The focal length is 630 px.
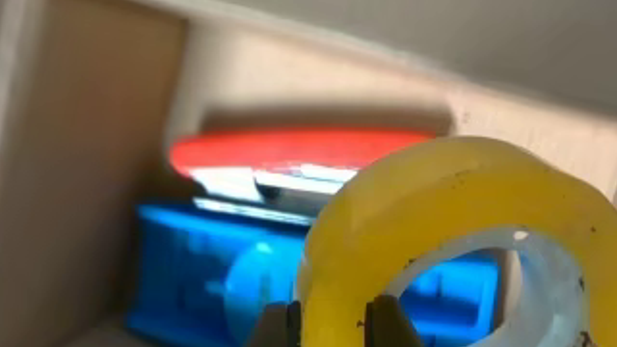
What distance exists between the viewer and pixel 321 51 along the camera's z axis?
0.249m

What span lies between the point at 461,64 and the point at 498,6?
0.073 ft

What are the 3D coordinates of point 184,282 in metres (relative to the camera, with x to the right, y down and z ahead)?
(-0.050, 0.044, 0.263)

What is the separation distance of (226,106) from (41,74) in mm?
90

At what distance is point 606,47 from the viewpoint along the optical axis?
0.483ft

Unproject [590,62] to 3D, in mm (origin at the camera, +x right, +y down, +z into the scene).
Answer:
(68, -27, 145)

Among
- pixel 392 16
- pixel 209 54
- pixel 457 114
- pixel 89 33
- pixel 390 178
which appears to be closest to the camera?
pixel 390 178

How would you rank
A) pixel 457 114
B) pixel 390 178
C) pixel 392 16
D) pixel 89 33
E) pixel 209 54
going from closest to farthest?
pixel 390 178 < pixel 392 16 < pixel 89 33 < pixel 457 114 < pixel 209 54

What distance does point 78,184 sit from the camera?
218mm

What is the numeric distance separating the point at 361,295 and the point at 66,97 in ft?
0.449

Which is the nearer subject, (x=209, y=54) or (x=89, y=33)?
(x=89, y=33)

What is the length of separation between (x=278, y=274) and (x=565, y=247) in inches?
5.90

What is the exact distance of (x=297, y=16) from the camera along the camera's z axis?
0.155 metres

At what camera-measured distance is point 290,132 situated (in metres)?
0.242

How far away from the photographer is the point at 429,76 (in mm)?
151

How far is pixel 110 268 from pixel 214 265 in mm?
43

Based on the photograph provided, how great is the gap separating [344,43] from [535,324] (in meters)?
0.078

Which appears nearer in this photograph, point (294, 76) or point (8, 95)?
point (8, 95)

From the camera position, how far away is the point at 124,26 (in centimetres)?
21.6

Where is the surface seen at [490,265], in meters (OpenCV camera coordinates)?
(0.067, 0.033, 0.229)

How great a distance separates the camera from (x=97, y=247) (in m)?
0.244

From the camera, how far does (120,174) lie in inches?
9.56

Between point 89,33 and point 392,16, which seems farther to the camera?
point 89,33
